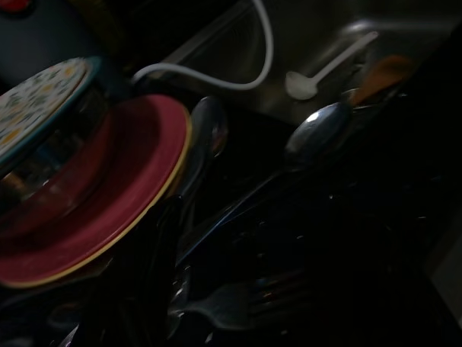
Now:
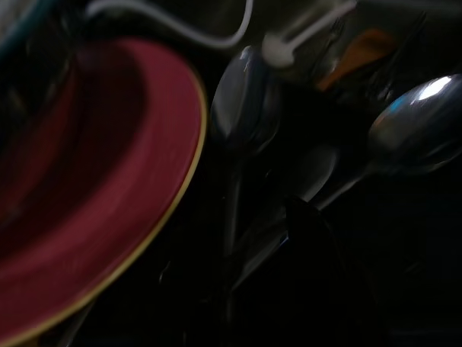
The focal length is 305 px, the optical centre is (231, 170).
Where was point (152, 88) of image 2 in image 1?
[161, 125]
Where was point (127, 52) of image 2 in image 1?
[150, 103]
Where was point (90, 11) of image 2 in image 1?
[137, 76]
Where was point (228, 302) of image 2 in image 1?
on the gripper
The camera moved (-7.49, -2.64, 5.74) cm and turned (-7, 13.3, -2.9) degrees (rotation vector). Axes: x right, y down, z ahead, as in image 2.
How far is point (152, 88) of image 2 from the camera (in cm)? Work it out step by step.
In image 1: (161, 125)
Lens distortion: small
Corrected for the turn = (161, 125) rotated by (7, -13.3, 2.9) degrees = (81, 74)
Disparity in x = 81 − 152 = -71 px
Pixels from centre = 81 − 231 = -150 px
Depth = (focal length × move right − pixels from centre × move ahead) ÷ disparity = (305 × (-7.49) − (-150) × 5.74) ÷ (-71) = (-2284.45 − (-861)) ÷ (-71) = -1423.45 ÷ (-71) = 20.0 cm
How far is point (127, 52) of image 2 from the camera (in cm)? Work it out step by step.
In image 1: (150, 103)
Lens distortion: small
Corrected for the turn = (150, 103) rotated by (7, -13.3, 2.9) degrees = (68, 47)
Disparity in x = 68 − 127 = -59 px
Pixels from centre = 68 − 231 = -163 px
Depth = (focal length × move right − pixels from centre × move ahead) ÷ disparity = (305 × (-7.49) − (-163) × 5.74) ÷ (-59) = (-2284.45 − (-935.62)) ÷ (-59) = -1348.83 ÷ (-59) = 22.9 cm
